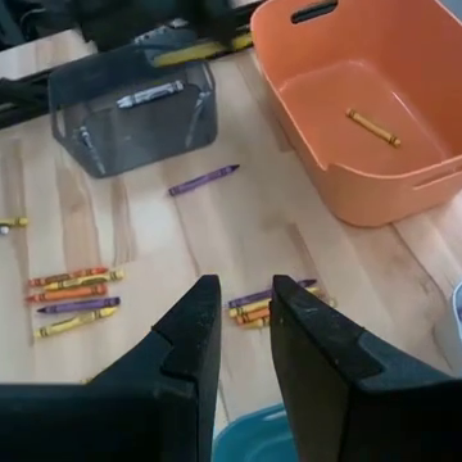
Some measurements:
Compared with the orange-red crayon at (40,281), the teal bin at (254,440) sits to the right in the photo.
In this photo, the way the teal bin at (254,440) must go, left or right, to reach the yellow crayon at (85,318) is left.
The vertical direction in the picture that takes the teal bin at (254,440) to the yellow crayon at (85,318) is up.
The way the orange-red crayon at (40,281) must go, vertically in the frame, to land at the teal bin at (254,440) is down.
